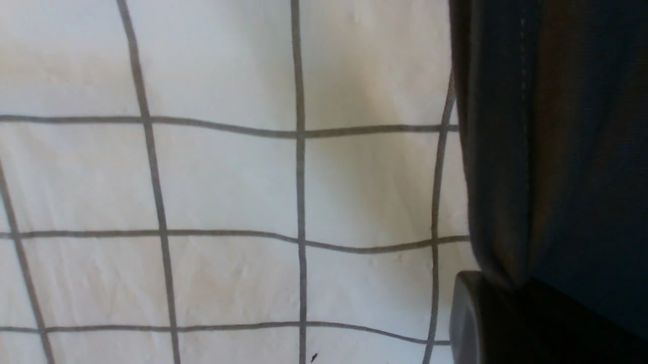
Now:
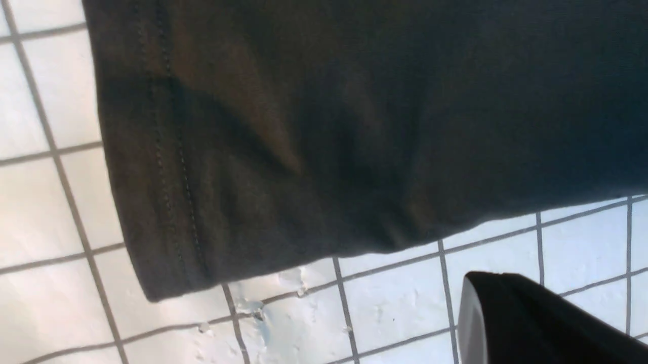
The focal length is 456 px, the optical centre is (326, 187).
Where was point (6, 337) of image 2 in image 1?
out of view
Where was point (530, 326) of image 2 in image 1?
on the gripper
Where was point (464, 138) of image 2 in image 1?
out of view
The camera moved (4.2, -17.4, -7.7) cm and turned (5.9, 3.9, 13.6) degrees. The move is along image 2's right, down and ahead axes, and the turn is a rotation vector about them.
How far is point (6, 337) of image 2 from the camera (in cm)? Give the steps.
Same point in image 1: out of view, so can't triangulate
Estimated depth ≈ 17.8 cm
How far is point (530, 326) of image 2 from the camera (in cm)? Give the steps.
Same point in image 1: it moves with the camera, so can't triangulate
Estimated depth ≈ 9.2 cm
